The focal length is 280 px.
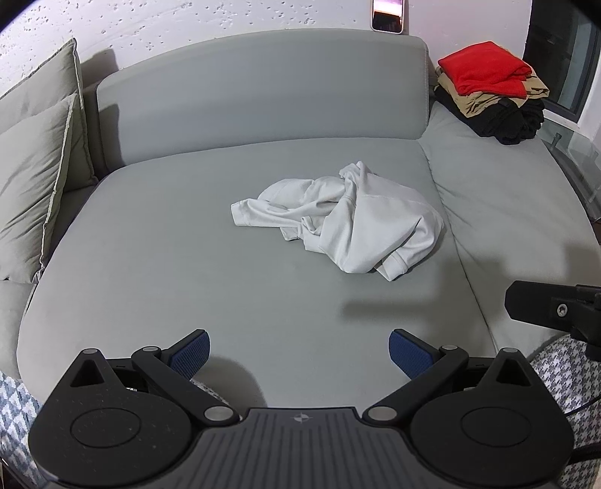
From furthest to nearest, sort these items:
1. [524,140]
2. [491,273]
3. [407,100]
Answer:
[407,100]
[524,140]
[491,273]

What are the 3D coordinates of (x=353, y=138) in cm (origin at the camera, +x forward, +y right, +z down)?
(53.2, 10.6, -26.5)

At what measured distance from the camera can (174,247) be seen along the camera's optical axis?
1.307ft

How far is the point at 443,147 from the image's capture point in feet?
1.541

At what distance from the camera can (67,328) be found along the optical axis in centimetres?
32.2

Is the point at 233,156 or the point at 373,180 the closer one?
the point at 373,180

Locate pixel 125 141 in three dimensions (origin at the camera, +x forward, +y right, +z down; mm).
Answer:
(565, -459, -323)

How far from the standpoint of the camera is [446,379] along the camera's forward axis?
0.072 m

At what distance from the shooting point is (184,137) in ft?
1.845

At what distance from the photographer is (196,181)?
491 mm

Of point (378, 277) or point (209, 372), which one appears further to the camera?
point (378, 277)

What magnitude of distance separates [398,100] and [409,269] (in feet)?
1.295

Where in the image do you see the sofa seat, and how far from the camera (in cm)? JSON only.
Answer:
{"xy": [188, 271], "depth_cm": 36.9}

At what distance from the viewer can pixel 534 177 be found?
0.334 meters

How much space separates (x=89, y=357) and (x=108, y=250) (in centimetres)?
43.7

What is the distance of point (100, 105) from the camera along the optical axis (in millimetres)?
505

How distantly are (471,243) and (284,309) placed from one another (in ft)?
0.945

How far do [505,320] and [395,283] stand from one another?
0.158 metres
